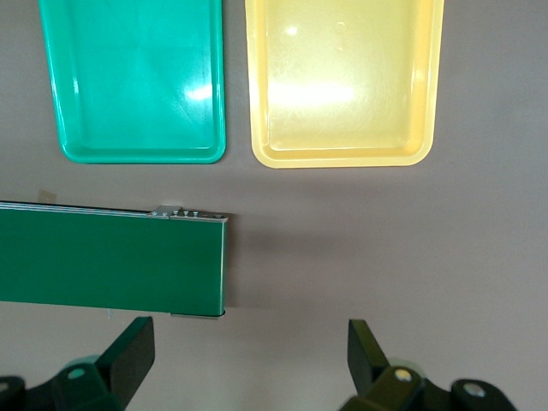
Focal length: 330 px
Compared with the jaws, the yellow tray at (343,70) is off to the right.
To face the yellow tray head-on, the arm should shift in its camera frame up.
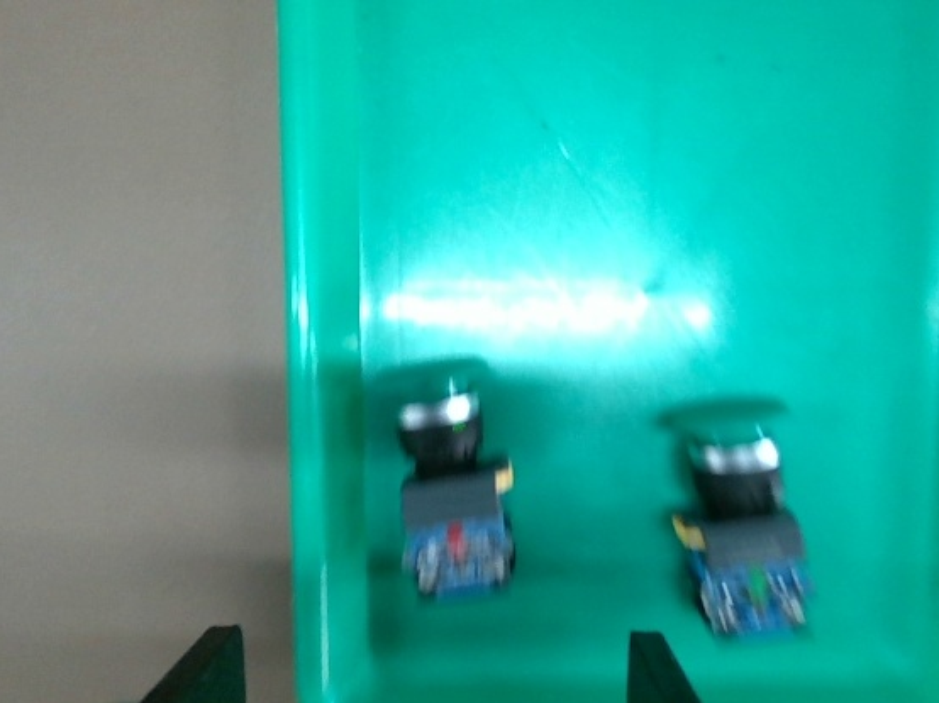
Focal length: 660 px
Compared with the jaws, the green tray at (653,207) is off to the right.
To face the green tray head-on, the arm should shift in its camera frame up.
